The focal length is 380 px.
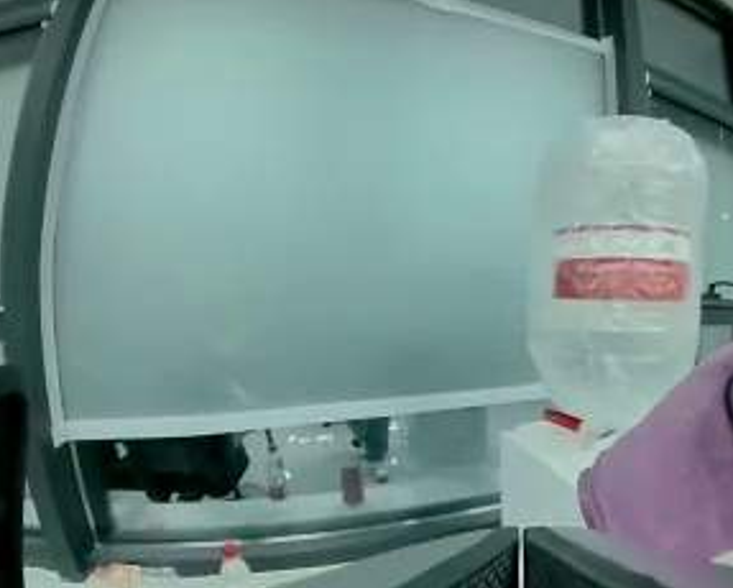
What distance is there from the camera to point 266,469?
1.311m

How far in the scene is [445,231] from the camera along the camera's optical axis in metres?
1.040

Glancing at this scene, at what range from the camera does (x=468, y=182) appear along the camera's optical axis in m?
1.045

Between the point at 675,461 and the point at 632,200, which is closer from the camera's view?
the point at 675,461

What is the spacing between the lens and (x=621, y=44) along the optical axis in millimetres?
1002

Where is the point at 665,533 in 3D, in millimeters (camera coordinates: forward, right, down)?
(100, 109, 94)

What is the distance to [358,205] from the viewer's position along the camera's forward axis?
1.030 metres

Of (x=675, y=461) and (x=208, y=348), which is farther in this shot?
(x=208, y=348)

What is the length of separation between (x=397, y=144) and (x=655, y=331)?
839 millimetres

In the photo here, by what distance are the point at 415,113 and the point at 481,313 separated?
1.920ft

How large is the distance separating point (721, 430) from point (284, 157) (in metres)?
1.067

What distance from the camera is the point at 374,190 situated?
3.389ft

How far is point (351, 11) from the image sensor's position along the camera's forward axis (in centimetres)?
103.7

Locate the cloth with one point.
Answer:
(726, 456)

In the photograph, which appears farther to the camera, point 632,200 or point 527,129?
point 527,129

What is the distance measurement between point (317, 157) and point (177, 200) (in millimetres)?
368

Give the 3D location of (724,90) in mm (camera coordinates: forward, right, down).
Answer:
(1197, 1548, -1055)

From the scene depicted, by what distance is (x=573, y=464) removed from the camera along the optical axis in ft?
1.369
